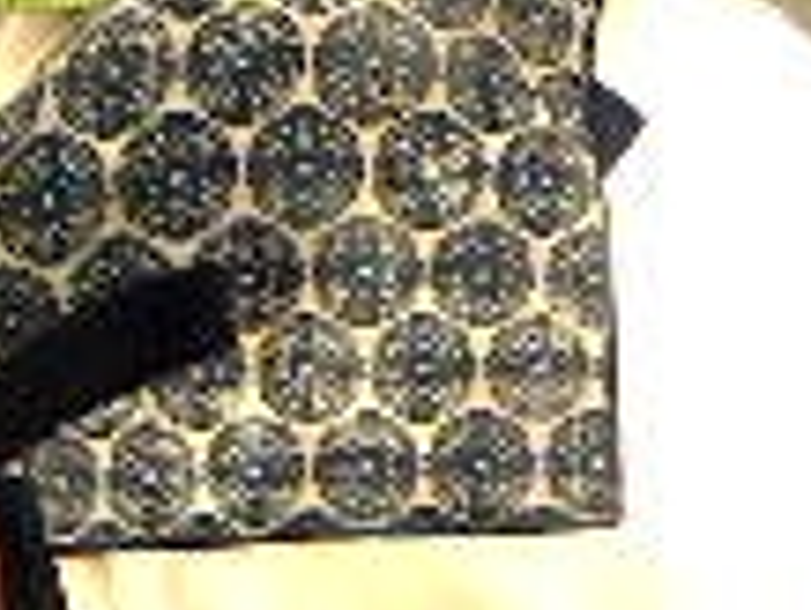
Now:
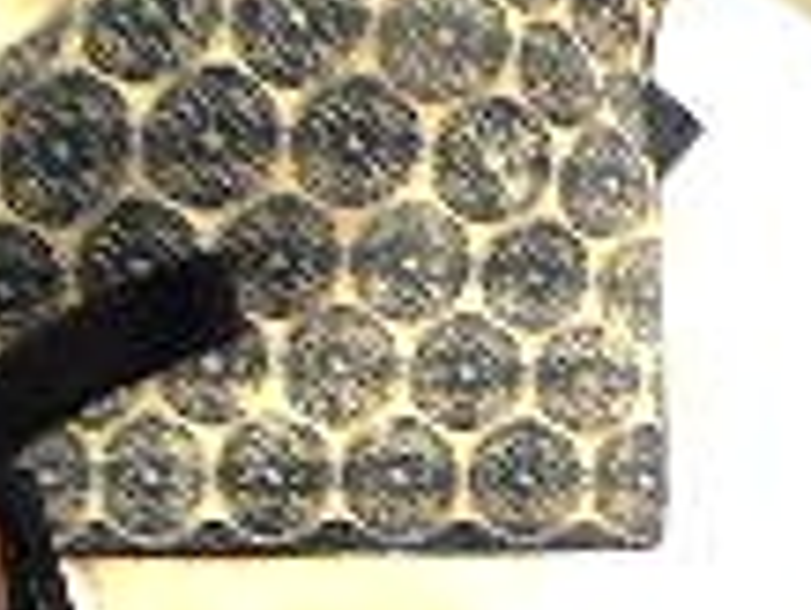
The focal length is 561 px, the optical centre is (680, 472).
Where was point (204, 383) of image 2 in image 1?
[191, 391]
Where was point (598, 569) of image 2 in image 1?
[555, 549]
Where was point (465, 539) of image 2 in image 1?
[427, 523]
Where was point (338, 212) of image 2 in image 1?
[296, 230]
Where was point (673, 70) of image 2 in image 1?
[614, 66]
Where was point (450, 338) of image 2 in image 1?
[406, 337]
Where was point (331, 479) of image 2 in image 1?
[304, 472]
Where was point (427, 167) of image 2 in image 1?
[372, 182]
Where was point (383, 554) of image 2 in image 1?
[354, 539]
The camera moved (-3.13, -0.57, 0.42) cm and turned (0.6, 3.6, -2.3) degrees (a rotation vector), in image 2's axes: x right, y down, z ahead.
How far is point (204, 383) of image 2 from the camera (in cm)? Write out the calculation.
Same point in image 1: (191, 391)
Lens distortion: too large to triangulate
Depth ≈ 14.3 cm
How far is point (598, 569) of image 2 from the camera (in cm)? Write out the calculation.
Same point in image 1: (555, 549)
Lens distortion: small
Corrected for the turn = (555, 549) rotated by (-0.6, -3.6, 2.3) degrees = (514, 550)
Parallax in x = 514 - 598 = -84 px
Pixels from centre = 514 - 680 = -166 px
Depth = (focal length · move right - pixels from centre · move ahead) / parallax = (561 · (-3.13) - (-166) · 0.42) / (-84) = (-1755.93 - (-69.72)) / (-84) = -1686.21 / (-84) = 20.1 cm
